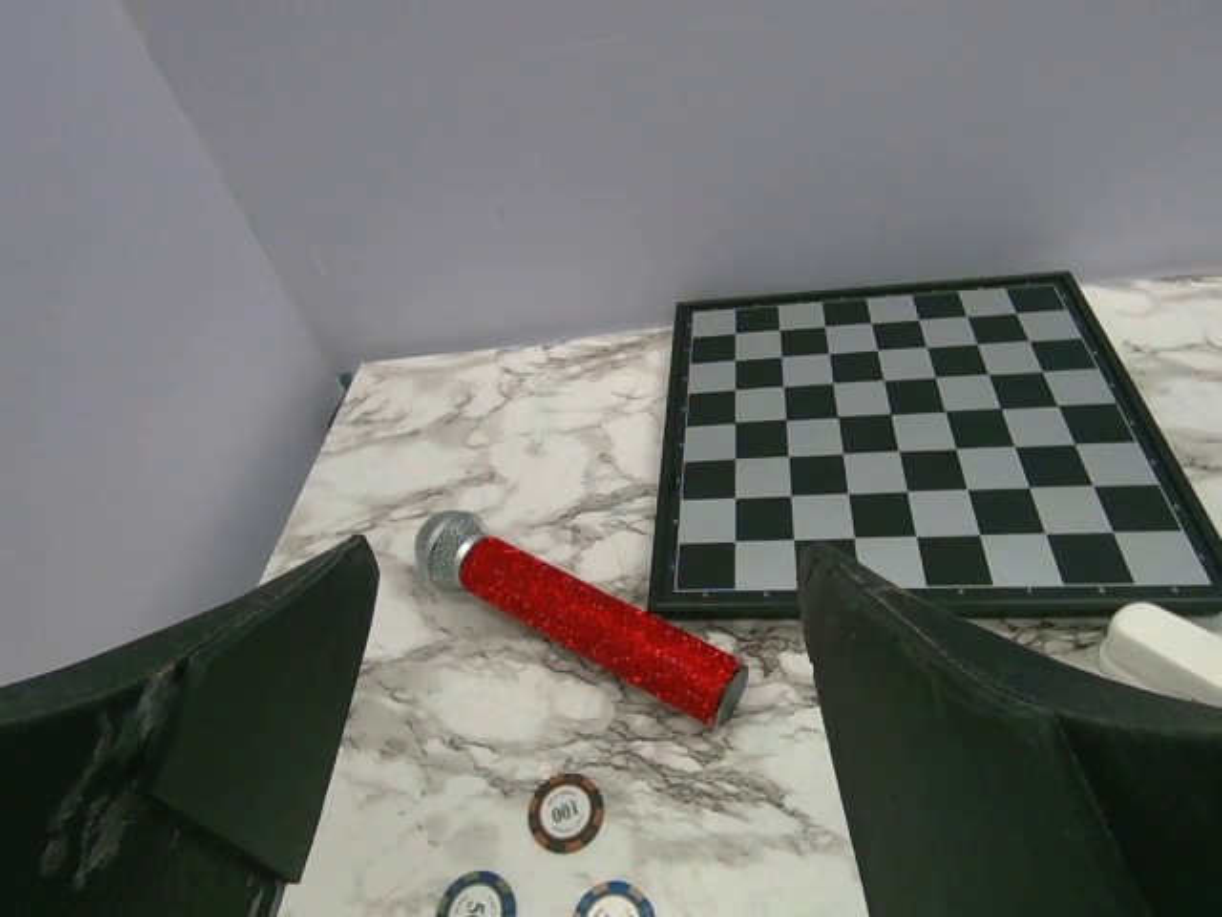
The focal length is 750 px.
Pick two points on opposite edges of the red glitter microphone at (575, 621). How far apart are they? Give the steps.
Actual span ≈ 3.6 cm
Edge pixels: (564, 644), (593, 588)
Span in the image = sqrt((593 - 564)^2 + (644 - 588)^2) = 63 px
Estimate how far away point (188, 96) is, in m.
0.555
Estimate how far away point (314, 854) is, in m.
0.394
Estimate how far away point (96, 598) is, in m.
0.450
